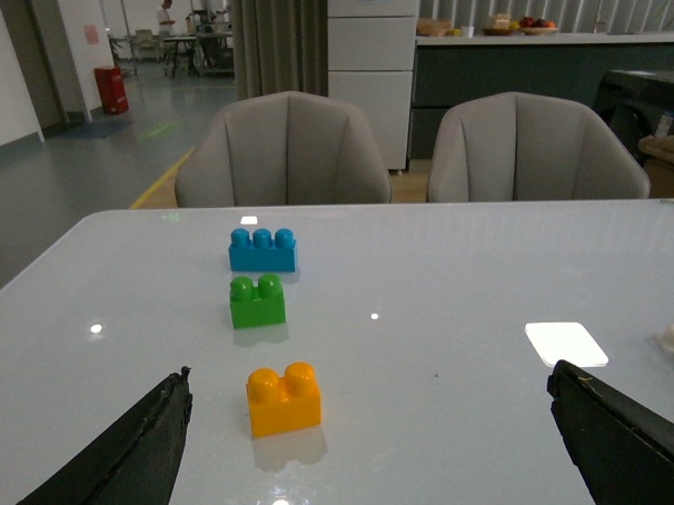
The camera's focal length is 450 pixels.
From fingertips to the yellow block at <284, 399>, what's the distance, in inches? Digits only.
11.7
